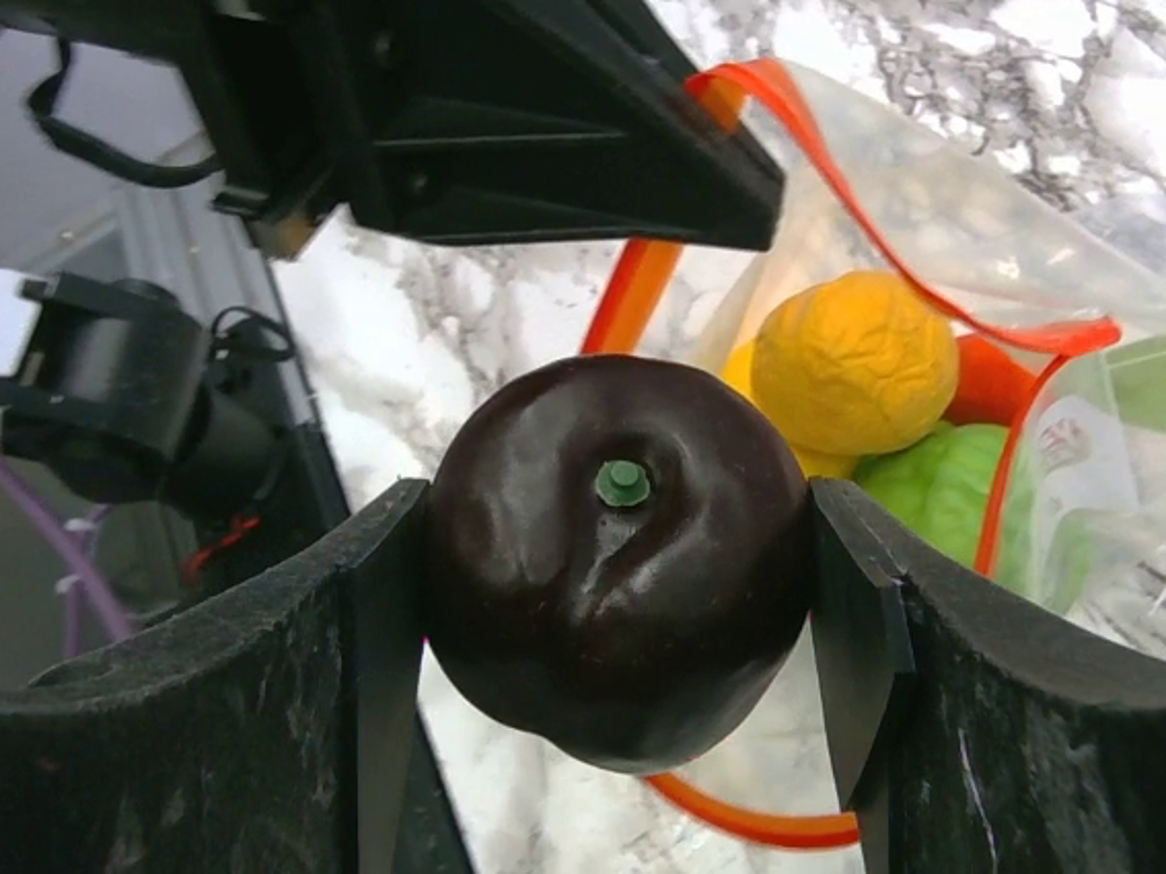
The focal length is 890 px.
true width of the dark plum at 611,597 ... 5.7 cm
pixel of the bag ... 992,227
